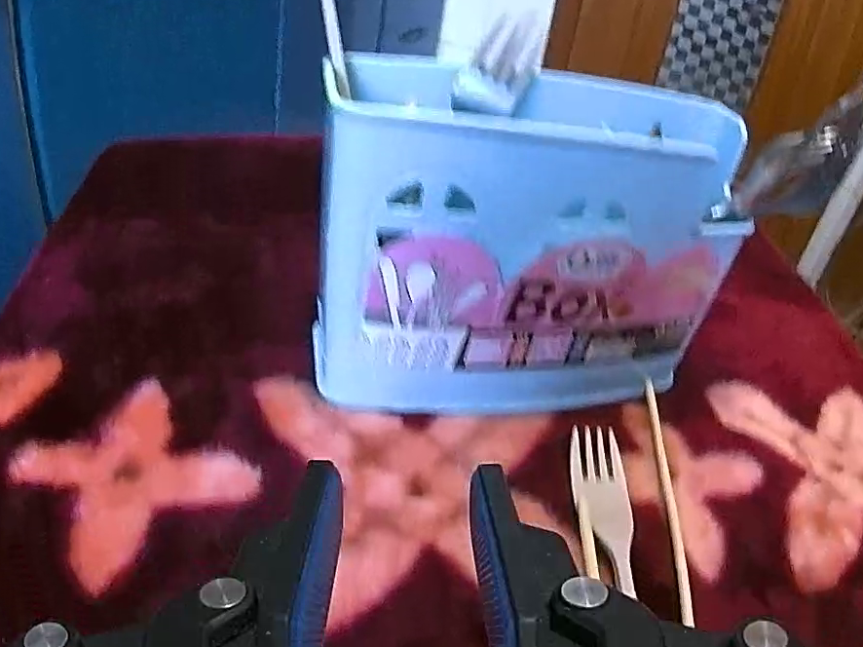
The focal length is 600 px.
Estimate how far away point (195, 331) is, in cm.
28.9
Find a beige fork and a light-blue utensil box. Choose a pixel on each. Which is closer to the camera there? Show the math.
Beige fork: pixel (597, 477), depth ~ 24.4 cm
Light-blue utensil box: pixel (538, 257), depth ~ 21.8 cm
Comparison: 21.8 < 24.4
Closer: light-blue utensil box
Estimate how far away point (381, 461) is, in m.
0.243
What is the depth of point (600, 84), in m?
0.245
